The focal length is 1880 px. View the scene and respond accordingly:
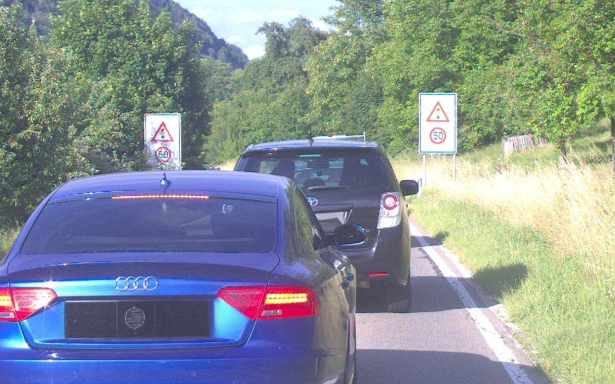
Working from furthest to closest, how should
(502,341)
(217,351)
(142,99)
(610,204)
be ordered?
1. (142,99)
2. (610,204)
3. (502,341)
4. (217,351)

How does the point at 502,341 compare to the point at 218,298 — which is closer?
the point at 218,298

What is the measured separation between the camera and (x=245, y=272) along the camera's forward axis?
8.16m

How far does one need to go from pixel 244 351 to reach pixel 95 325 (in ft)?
2.14

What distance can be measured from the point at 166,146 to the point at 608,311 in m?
50.7

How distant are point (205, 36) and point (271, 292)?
2596 inches

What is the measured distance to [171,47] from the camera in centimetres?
7103

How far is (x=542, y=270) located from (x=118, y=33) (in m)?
52.0

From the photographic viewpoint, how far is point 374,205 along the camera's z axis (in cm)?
1668

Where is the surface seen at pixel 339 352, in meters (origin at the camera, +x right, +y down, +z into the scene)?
(0.14, 0.70, 8.25)

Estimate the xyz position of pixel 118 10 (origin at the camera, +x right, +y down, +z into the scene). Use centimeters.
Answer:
(-711, -680, 7099)

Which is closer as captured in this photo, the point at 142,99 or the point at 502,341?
the point at 502,341

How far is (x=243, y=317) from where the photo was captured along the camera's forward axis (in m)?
8.12

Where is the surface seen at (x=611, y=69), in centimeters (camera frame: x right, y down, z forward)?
(577, -231, 3551)

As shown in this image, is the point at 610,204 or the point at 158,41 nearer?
the point at 610,204

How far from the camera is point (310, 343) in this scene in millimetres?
8200

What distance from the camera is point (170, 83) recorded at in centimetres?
7085

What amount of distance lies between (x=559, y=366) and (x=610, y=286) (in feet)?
12.6

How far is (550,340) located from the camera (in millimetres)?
14664

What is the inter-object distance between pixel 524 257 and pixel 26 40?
797 inches

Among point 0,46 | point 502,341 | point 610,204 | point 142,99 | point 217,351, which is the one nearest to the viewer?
point 217,351

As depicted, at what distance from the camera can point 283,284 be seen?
8.24 metres

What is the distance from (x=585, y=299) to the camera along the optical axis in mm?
17115
